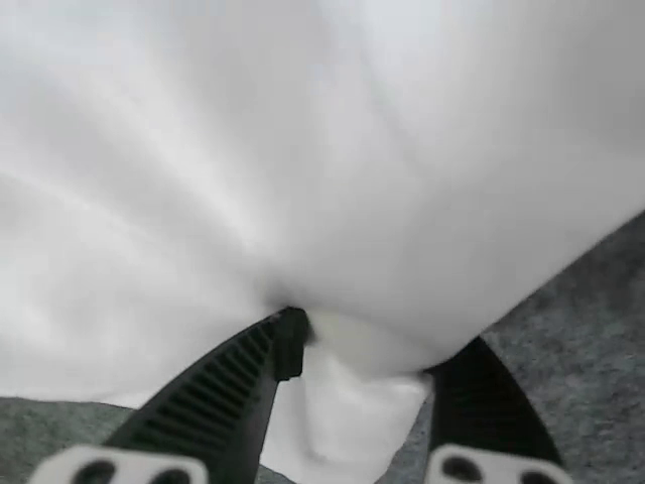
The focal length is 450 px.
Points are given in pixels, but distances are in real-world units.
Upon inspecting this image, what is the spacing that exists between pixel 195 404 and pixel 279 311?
0.143ft

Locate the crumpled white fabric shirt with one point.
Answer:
(323, 151)

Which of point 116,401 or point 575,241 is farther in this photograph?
point 116,401

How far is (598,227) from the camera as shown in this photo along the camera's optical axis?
10.2cm

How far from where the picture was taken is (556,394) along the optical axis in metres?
0.131

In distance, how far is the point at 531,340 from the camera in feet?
0.390

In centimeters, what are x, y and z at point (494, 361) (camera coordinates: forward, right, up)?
(10.3, 3.7, -2.7)

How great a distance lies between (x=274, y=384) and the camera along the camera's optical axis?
0.113 m

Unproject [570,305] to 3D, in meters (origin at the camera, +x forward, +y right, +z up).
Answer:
(0.112, 0.058, -0.015)

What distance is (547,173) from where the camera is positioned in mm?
98

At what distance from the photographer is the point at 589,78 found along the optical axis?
3.41 inches

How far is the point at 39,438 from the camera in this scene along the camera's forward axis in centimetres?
15.3

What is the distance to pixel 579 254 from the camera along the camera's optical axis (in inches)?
4.12

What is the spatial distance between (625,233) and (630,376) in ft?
0.165

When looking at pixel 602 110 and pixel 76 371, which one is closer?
pixel 602 110

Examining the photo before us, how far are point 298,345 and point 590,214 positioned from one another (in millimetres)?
76

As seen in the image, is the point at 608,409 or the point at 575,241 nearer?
the point at 575,241
